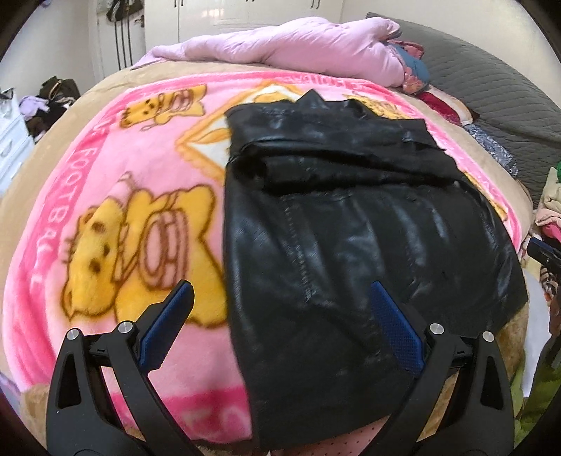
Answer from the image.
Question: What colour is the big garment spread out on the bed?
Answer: The garment is black.

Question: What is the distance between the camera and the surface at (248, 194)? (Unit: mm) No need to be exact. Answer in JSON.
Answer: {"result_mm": 220}

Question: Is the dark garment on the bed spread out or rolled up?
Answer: Mostly spread out, partly folded over

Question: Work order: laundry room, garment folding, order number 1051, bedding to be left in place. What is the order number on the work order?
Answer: Order number 1051

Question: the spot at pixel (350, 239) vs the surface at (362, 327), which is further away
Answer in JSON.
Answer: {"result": "spot at pixel (350, 239)"}

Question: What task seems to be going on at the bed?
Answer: Folding a piece of clothing

